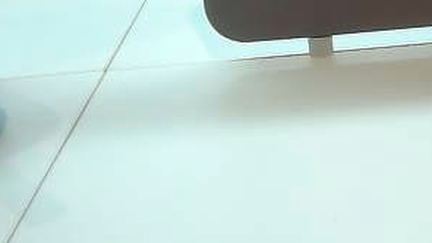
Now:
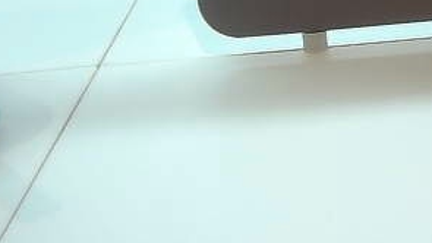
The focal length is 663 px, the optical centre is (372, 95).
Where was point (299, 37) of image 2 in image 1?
[305, 42]
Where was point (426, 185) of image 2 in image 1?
out of view
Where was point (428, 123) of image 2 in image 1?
out of view
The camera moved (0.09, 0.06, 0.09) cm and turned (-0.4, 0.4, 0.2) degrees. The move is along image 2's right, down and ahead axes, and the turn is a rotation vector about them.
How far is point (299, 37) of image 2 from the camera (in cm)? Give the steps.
Same point in image 1: (305, 42)
Lens distortion: small
Without the rotation = (305, 42) rotated by (0.4, -0.4, -0.2) degrees = (300, 38)
Shift in x = 300 - 299 = 1 px, too small to triangulate
Depth ≈ 66.8 cm
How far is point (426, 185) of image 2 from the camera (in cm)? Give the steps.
Same point in image 1: out of view, so can't triangulate
Depth ≈ 42.5 cm
